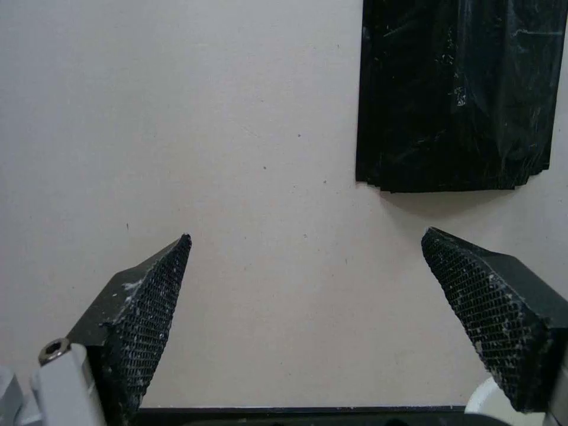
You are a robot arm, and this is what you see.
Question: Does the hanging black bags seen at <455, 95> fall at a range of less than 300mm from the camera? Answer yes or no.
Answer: no

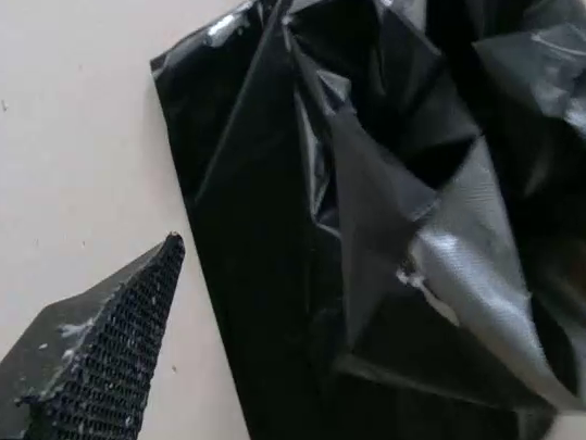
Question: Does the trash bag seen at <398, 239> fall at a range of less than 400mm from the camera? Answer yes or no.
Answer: yes

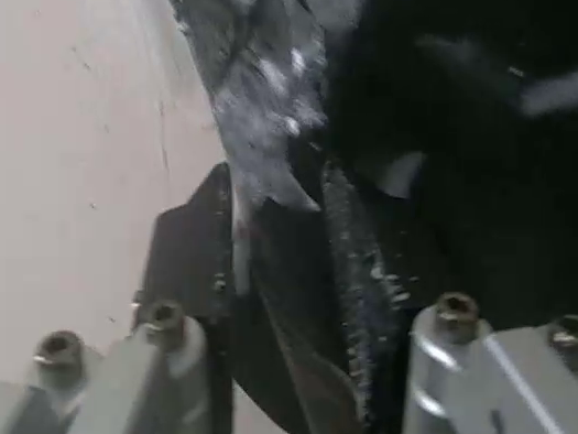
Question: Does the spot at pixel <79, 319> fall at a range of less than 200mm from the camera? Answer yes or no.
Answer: no

